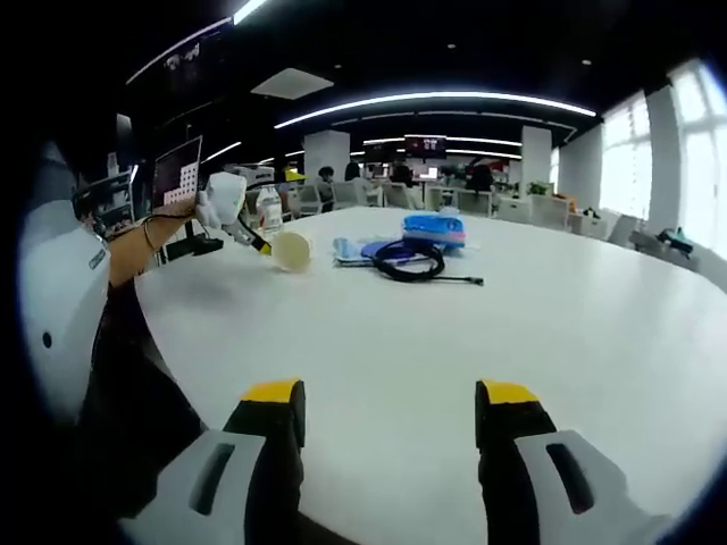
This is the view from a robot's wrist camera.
Which sits further from the lens, the spot at pixel (427, 239) or the spot at pixel (560, 176)?
spot at pixel (560, 176)
What distance is the spot at pixel (385, 231) from the camera at in cm? Number only.
72.7
The spot at pixel (243, 410) is it farther from camera than the spot at pixel (364, 211)? Return a boolean.
false
Quick one: depth of the spot at pixel (316, 401) in cm? Number only.
16.7
What distance is the spot at pixel (386, 159) from the camera at in cm? Number only.
436.6
If I drew a straight line from the spot at pixel (316, 401) to the spot at pixel (386, 159), how long would it be in cm? Number only.
487.2
